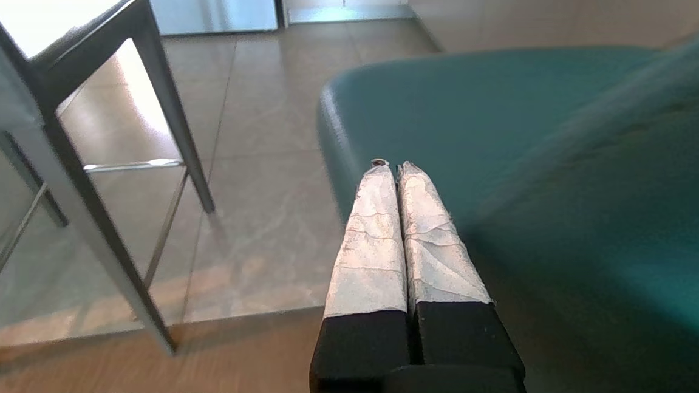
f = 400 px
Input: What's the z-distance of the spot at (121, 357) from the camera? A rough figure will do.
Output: ~82 centimetres
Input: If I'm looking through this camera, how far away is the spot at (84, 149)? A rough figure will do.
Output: ~137 centimetres
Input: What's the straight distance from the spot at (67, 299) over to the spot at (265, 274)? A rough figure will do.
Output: ~46 centimetres
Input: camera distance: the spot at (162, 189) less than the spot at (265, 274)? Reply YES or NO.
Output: NO
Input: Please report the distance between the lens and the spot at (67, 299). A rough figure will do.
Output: ~92 centimetres
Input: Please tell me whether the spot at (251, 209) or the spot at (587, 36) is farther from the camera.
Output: The spot at (251, 209)
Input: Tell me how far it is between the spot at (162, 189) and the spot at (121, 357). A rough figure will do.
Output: ~55 centimetres
